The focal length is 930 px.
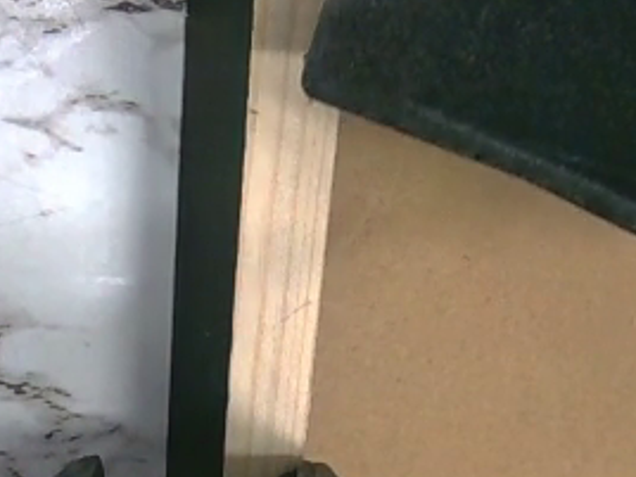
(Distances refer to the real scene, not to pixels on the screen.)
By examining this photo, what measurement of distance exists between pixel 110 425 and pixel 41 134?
48 mm

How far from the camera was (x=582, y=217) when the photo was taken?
0.597 feet

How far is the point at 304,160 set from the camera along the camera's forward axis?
5.23 inches

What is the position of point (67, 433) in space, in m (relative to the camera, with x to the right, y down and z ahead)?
(-0.040, 0.031, 0.144)

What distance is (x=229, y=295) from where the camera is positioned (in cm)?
13.4

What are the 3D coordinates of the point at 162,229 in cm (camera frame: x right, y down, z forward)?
(-2.4, -0.1, 14.6)

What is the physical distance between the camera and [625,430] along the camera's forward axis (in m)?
0.206

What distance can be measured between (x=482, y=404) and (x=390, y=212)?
0.047 m

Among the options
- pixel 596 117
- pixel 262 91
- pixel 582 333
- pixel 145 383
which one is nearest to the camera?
pixel 596 117

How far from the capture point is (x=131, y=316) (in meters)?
0.146

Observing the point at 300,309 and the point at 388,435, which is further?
the point at 388,435

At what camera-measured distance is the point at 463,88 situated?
107mm

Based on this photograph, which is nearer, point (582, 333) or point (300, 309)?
point (300, 309)

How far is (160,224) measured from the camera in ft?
0.478

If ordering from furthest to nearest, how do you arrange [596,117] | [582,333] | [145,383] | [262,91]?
[582,333] > [145,383] > [262,91] > [596,117]

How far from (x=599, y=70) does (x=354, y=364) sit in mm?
74

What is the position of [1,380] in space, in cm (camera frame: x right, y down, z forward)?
(-4.8, 2.1, 13.6)

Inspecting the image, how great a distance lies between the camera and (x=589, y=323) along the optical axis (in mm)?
191

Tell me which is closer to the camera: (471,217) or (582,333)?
(471,217)

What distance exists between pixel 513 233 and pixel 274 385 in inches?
2.32

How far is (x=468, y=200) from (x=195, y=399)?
59 mm

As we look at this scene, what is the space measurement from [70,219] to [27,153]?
0.012m

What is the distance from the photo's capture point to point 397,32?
10.6 centimetres
